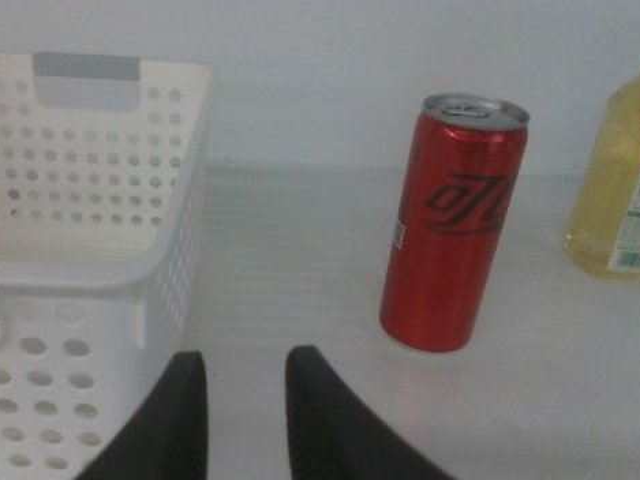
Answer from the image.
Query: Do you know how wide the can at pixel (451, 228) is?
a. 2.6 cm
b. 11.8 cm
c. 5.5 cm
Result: c
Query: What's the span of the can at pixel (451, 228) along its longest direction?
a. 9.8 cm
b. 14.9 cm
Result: b
